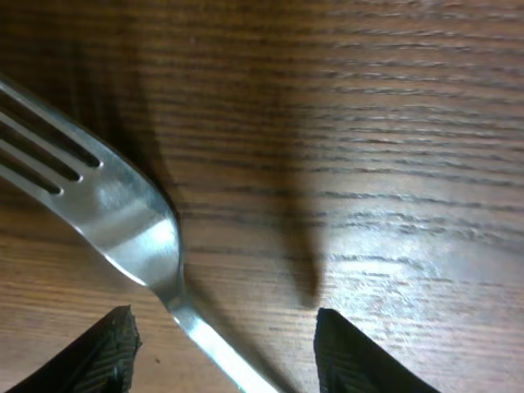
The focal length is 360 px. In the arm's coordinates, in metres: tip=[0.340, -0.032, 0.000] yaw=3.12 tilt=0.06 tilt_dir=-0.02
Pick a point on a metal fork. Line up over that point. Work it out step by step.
Metal fork: pixel (109, 202)
Going straight down, the gripper lands at: (223, 300)
Gap right in the picture ≈ -0.028 m
Gap up in the picture ≈ 0.032 m
Picture right, in the arm's axes = (cos(yaw), sin(yaw)) = (cos(3.12), sin(3.12)) = (-1.000, 0.022)
Picture up, in the arm's axes = (-sin(yaw), cos(yaw)) = (-0.022, -1.000)
Move = gap right × picture right + gap up × picture up = -0.028 × (-1.000, 0.022) + 0.032 × (-0.022, -1.000) = (0.027, -0.033) m
Target = tip + move = (0.340, -0.032) + (0.027, -0.033) = (0.367, -0.065) m
Length of the move = √(0.027² + (-0.033)²) = 0.043 m
Lined up before moving (within 0.02 m)? 0.043 ≥ 0.02, so no
